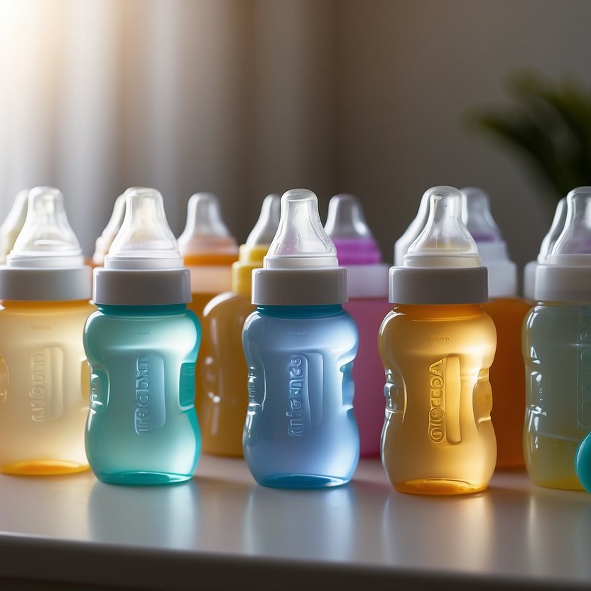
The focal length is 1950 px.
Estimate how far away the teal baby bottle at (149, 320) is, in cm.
100.7
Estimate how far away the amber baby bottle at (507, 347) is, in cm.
104.5
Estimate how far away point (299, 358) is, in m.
0.996
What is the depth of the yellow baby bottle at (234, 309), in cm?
107.7
